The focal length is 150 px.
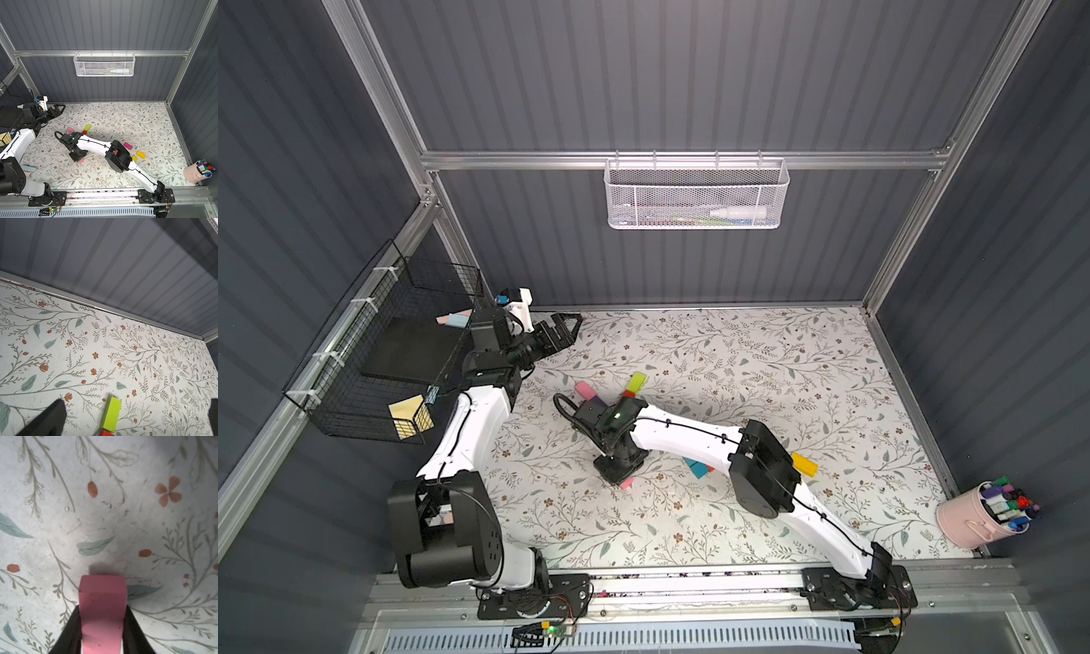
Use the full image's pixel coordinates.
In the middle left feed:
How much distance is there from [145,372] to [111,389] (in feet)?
0.437

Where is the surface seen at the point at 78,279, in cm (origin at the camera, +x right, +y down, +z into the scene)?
(-8.2, -12.8, 44.4)

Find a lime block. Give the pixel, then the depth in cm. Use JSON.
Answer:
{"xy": [113, 415], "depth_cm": 33.3}

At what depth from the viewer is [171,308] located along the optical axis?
1.936 ft

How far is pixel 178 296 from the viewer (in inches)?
20.79

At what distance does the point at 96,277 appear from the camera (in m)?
0.440

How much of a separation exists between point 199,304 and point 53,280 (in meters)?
0.561

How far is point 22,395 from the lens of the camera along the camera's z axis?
11.46 inches

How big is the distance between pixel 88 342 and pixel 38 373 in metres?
0.128

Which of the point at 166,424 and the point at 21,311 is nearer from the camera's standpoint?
the point at 21,311

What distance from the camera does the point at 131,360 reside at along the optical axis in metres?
0.449

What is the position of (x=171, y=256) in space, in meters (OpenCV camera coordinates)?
(0.175, -0.187, 0.386)

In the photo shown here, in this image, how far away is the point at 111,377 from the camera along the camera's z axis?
1.278 feet

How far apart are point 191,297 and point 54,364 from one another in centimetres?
51.7

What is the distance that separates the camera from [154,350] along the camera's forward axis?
20.77 inches

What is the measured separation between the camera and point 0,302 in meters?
0.348

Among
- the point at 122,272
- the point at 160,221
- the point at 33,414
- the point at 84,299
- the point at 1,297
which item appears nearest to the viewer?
the point at 33,414

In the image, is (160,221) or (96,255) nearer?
(160,221)
